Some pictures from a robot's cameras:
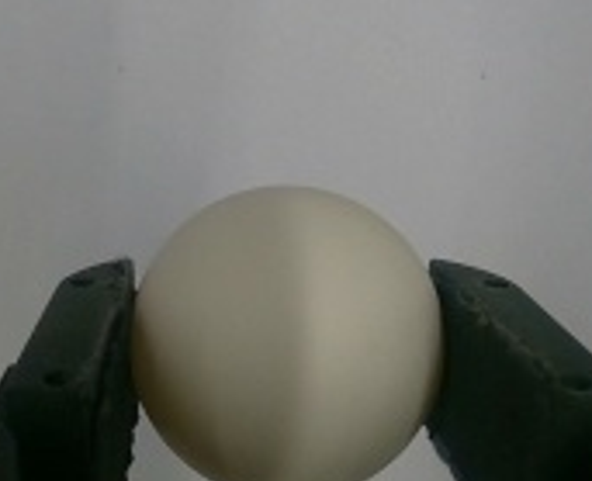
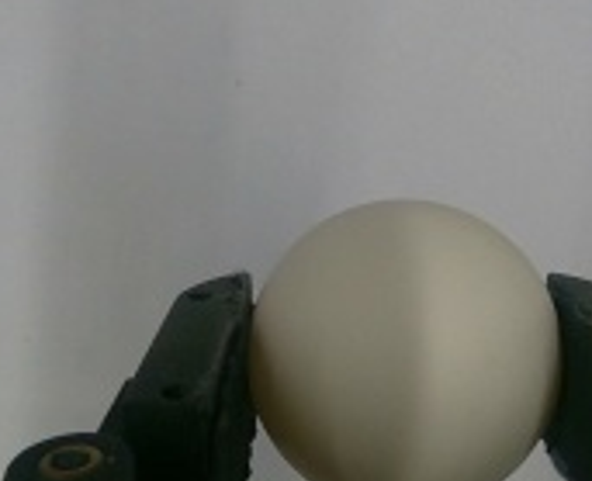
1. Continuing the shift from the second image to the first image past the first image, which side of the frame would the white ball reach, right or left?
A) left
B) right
A
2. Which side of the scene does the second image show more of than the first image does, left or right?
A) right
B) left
B
